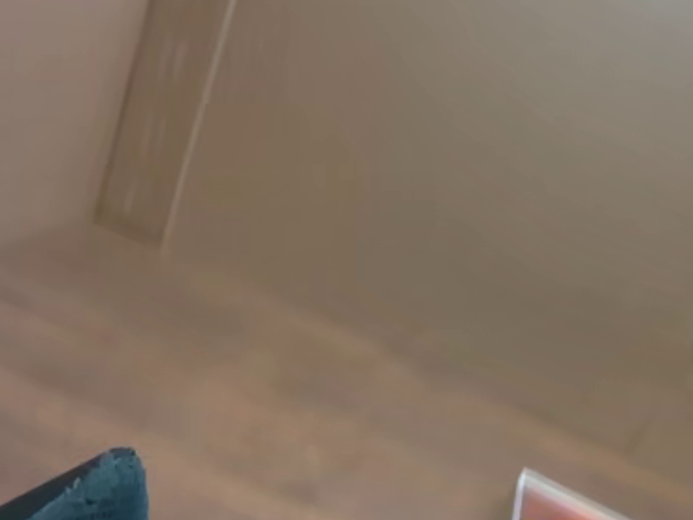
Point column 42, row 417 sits 63.2 cm from the camera.
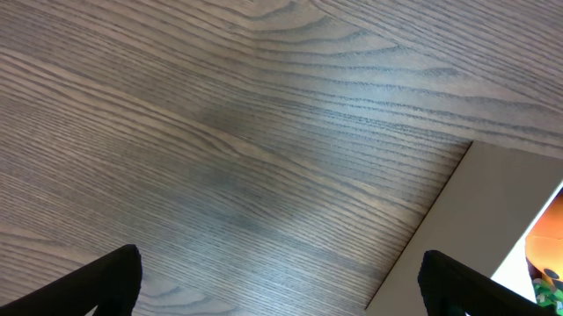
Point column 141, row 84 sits 24.7 cm from the camera.
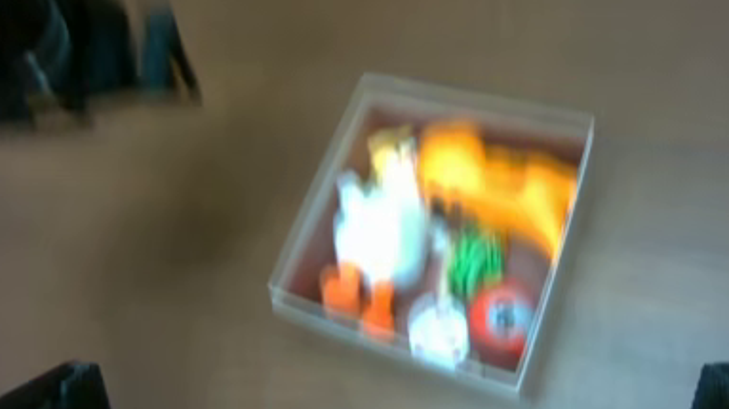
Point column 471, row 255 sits 49.7 cm from the camera.
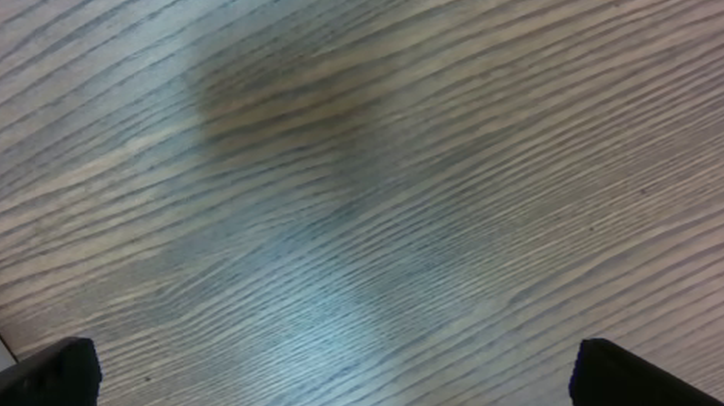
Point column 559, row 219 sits 27.5 cm from the camera.
